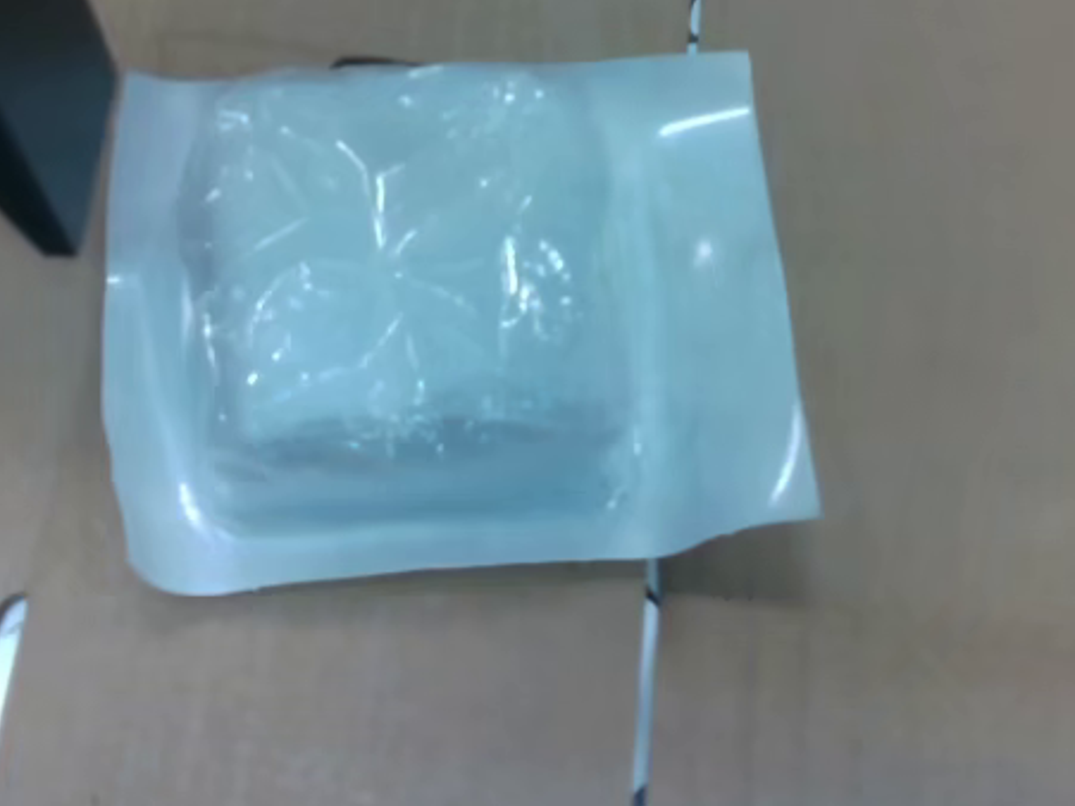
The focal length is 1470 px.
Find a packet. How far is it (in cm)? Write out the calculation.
Pixel: (451, 323)
Endpoints: (104, 343), (790, 317)
Apparent span = √((790 - 104)² + (343 - 317)²) = 686 px
True span ≈ 8.6 cm
Distance = focal length × true span / apparent span = 1470 × 8.6 / 686 = 18.4 cm
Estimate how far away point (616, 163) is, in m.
0.188
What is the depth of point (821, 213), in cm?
20.6
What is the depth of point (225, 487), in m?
0.174
